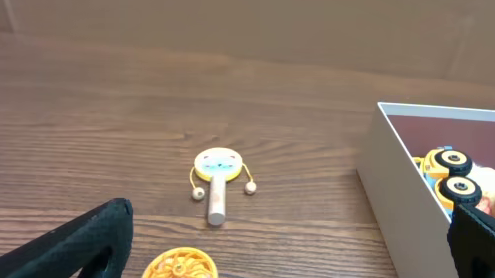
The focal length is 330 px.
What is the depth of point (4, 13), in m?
0.55
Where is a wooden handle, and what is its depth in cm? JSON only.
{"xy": [217, 183], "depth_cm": 31.3}
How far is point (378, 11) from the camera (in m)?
0.59
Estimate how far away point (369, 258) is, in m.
0.28
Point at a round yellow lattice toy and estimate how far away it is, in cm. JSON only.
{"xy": [184, 263], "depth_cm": 22.8}
